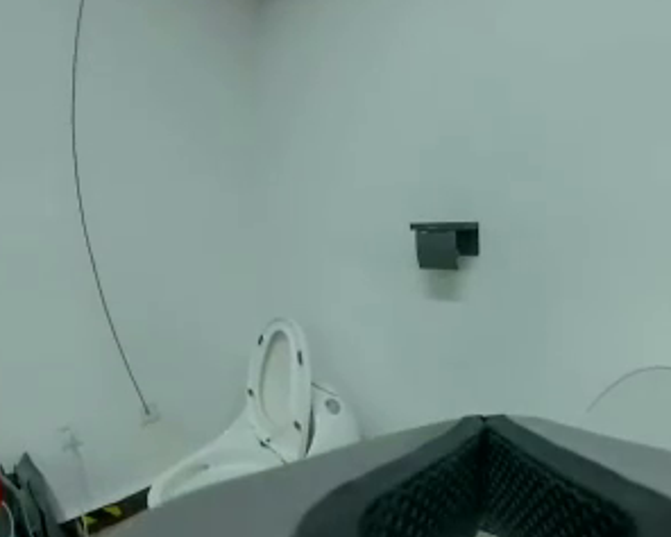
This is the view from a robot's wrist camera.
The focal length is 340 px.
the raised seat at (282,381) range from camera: 1104 millimeters
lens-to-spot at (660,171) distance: 540 millimeters
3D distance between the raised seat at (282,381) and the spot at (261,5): 1830 millimeters
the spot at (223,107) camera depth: 1600 millimeters
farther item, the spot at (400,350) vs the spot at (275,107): the spot at (275,107)
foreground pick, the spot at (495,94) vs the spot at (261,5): the spot at (495,94)
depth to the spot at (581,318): 725 millimeters
